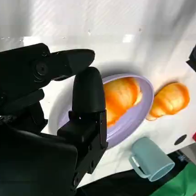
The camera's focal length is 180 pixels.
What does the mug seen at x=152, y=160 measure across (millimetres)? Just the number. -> 113
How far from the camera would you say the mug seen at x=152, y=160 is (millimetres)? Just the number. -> 441
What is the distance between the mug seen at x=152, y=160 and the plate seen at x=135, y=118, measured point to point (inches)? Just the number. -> 5.7
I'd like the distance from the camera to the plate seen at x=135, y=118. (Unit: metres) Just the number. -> 0.372
